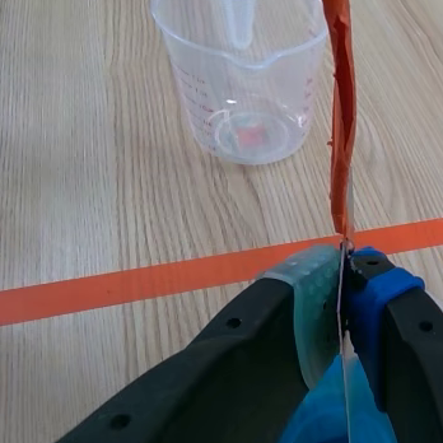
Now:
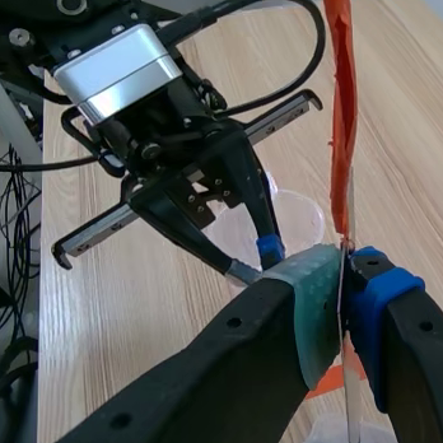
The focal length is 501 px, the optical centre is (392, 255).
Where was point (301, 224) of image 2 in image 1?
[294, 31]
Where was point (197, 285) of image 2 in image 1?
[134, 113]
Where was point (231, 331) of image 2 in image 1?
on the gripper
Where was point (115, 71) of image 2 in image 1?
out of view
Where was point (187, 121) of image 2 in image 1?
out of view
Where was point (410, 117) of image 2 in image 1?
out of view
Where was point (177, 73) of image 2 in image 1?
out of view
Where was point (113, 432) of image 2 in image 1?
on the gripper
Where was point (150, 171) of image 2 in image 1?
out of view
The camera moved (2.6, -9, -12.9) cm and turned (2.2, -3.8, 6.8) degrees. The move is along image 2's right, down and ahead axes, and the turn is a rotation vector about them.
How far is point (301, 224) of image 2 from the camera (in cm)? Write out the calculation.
Match in image 1: (294, 31)
Lens distortion: small
With the camera's turn undone = (294, 31) rotated by (-2.2, 3.8, -6.8) degrees = (305, 67)
Parallax in y = 67 − 224 = -157 px
Pixels from centre = 67 − 255 = -188 px
Depth = (focal length × move down − pixels from centre × move ahead) / parallax = (501 × (-9) − (-188) × (-12.9)) / (-157) = (-4509 − 2425.2) / (-157) = -6934.2 / (-157) = 44.2 cm
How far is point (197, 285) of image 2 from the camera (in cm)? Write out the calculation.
Match in image 1: (134, 113)
Lens distortion: small
With the camera's turn undone = (134, 113) rotated by (-2.2, 3.8, -6.8) degrees = (164, 166)
Parallax in y = 166 − 285 = -119 px
Pixels from centre = 166 − 255 = -89 px
Depth = (focal length × move down − pixels from centre × move ahead) / parallax = (501 × (-9) − (-89) × (-12.9)) / (-119) = (-4509 − 1148.1) / (-119) = -5657.1 / (-119) = 47.5 cm
